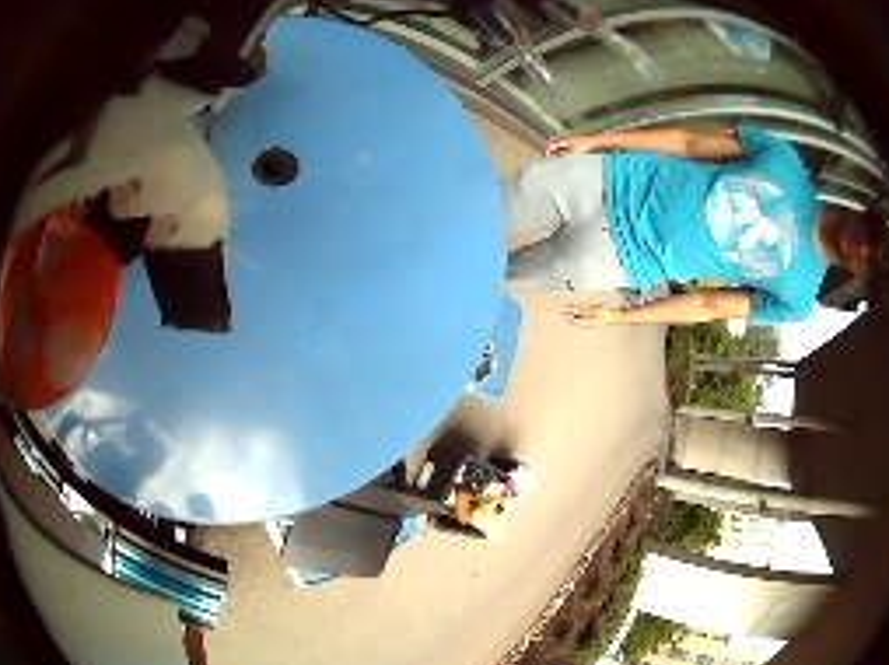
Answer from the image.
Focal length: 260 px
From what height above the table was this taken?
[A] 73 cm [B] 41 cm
B
